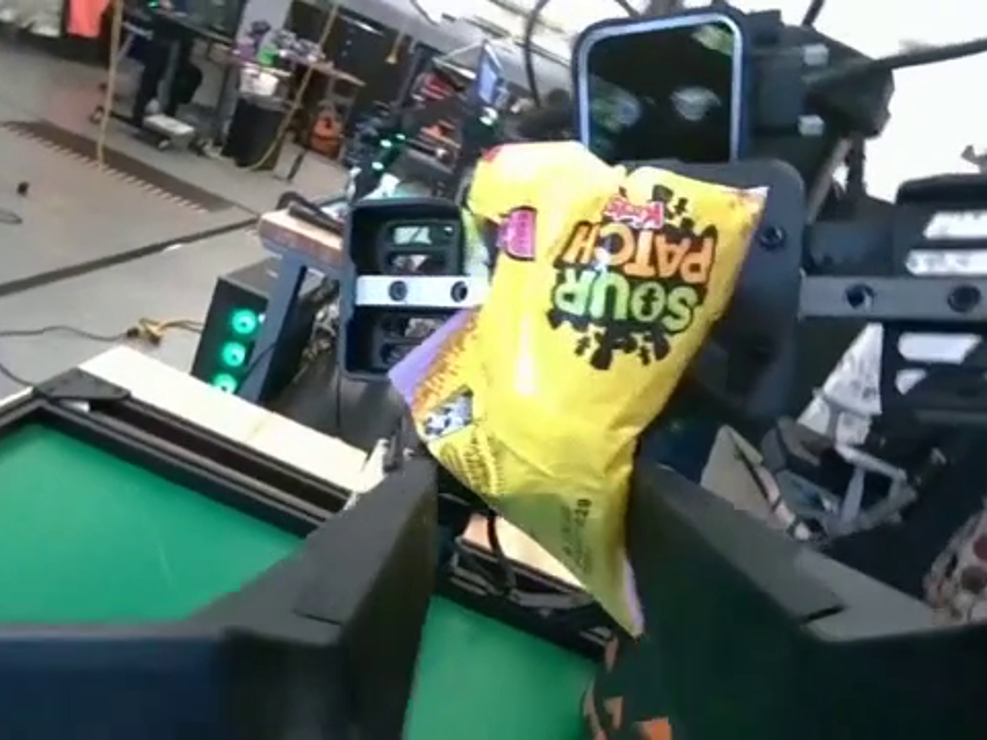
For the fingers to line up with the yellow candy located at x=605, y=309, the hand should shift 1cm right.
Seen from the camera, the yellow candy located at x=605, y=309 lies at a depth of 10cm.
